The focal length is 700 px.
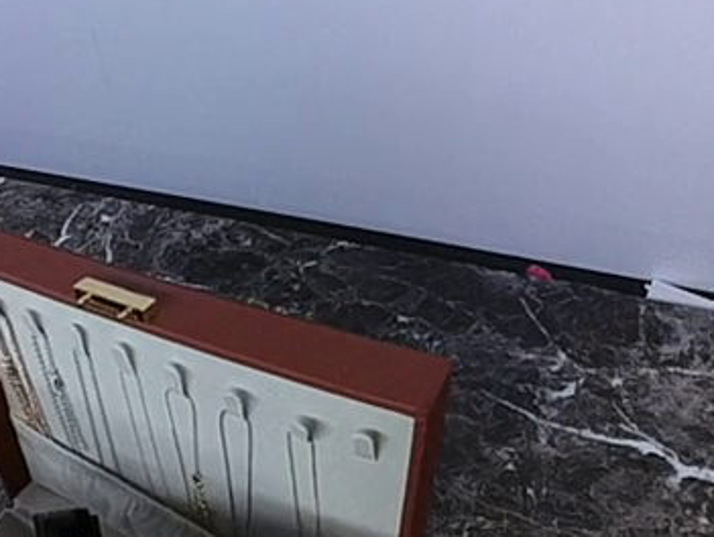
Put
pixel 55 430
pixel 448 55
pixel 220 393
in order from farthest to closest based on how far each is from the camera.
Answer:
pixel 448 55, pixel 55 430, pixel 220 393

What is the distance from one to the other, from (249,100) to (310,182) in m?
0.088

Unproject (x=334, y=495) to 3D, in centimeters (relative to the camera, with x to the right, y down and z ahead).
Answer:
(-0.8, 8.7, 26.0)

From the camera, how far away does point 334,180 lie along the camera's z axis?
579 millimetres

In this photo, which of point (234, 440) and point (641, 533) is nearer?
point (234, 440)

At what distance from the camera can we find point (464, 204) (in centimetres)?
55.3

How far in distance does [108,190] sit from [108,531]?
0.390m

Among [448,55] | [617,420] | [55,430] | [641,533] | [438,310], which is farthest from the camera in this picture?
[438,310]

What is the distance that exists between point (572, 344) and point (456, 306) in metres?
0.091

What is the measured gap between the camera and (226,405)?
253 mm

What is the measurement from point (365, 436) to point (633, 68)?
32.5 cm

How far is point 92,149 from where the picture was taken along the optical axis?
0.651 metres

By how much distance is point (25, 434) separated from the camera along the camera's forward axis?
0.334 metres

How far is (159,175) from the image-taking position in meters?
0.646

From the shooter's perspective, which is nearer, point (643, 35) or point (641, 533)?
point (641, 533)

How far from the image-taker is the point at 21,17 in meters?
0.558

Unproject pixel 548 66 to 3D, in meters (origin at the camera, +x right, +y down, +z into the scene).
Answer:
(0.130, -0.135, 0.445)

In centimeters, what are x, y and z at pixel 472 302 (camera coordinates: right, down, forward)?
(8.7, 2.5, 51.7)

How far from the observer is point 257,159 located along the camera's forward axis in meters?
0.591

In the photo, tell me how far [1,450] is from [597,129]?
434 millimetres

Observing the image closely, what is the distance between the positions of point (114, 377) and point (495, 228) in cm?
36.2

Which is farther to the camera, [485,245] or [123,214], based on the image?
[123,214]

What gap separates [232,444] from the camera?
0.267 m
